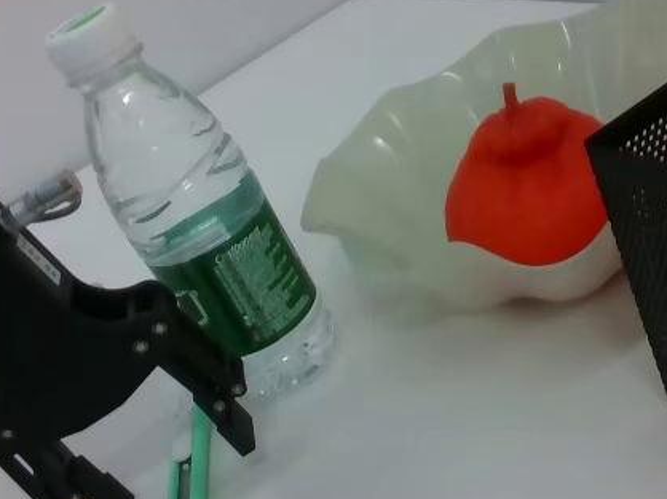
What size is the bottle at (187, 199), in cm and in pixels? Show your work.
Actual span ~ 17.8 cm
Endpoints: (74, 19), (301, 381)
Span in the image = sqrt((301 - 74)**2 + (381 - 19)**2) = 427 px
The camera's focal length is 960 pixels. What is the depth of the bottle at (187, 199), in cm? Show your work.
Depth = focal length * actual span / span in the image = 960 * 17.8 / 427 = 40.0 cm
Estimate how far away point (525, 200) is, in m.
0.386
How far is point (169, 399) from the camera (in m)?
0.475
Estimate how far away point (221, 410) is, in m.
0.383
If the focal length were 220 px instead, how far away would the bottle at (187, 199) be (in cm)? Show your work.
Depth = focal length * actual span / span in the image = 220 * 17.8 / 427 = 9.2 cm
